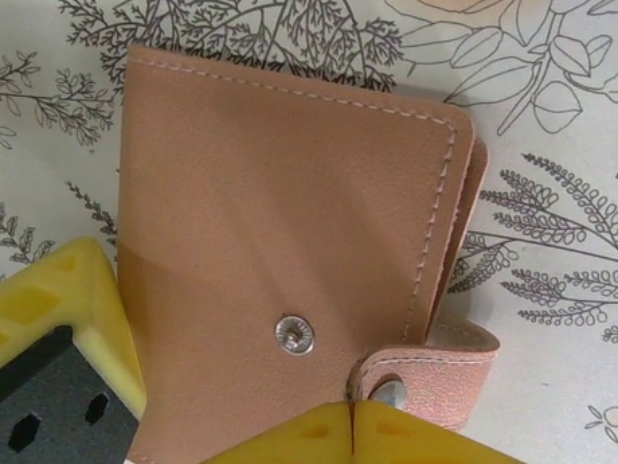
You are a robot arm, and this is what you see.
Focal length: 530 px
Measured from the camera, point (615, 245) is 10.4 centimeters away.
Point (7, 101) has a depth from the camera of 13.9 centimeters.
From the viewpoint of this photo, point (15, 386) is 9.0 centimeters away.
